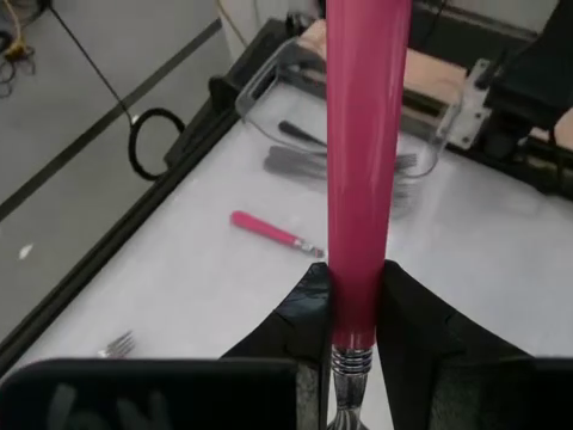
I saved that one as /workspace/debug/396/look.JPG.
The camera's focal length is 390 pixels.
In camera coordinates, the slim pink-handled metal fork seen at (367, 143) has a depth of 8.0 centimetres.
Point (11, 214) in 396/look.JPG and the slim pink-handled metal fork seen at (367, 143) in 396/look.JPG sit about 192.3 centimetres from each other.
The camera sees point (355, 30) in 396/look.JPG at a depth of 7.2 centimetres.
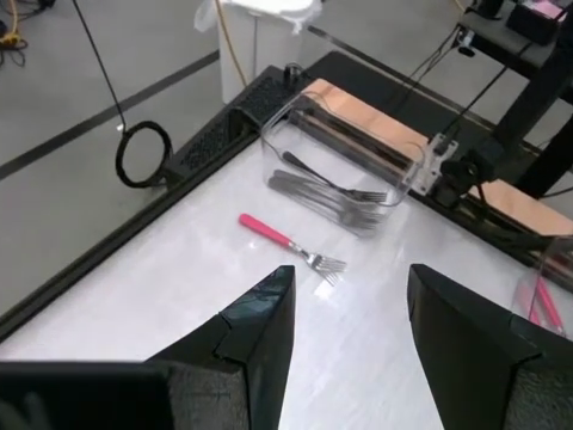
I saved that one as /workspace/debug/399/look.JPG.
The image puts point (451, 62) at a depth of 271.5 centimetres.
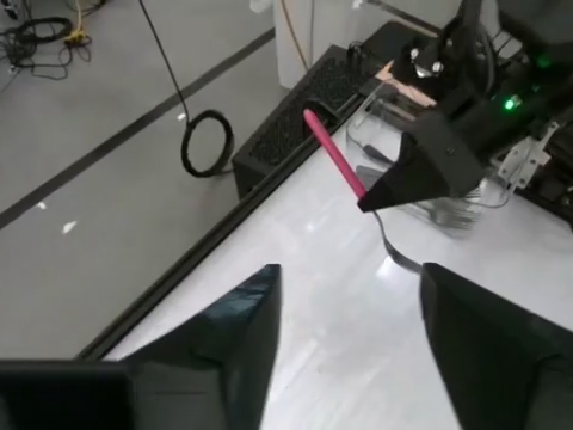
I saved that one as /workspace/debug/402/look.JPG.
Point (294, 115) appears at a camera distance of 112.7 centimetres.
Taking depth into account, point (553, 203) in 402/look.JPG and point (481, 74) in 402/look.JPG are 46.9 centimetres apart.
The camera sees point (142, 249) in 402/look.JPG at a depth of 155.4 centimetres.
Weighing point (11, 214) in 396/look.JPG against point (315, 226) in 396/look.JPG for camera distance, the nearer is point (315, 226) in 396/look.JPG.
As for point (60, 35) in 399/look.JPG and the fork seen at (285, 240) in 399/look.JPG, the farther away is point (60, 35) in 399/look.JPG.
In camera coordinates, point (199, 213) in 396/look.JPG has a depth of 52.9 centimetres.
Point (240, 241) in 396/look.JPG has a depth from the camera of 50.1 centimetres.
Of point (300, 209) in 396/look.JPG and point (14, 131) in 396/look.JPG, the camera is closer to point (300, 209) in 396/look.JPG.
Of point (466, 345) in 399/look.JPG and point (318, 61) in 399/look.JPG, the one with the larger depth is point (318, 61) in 399/look.JPG.
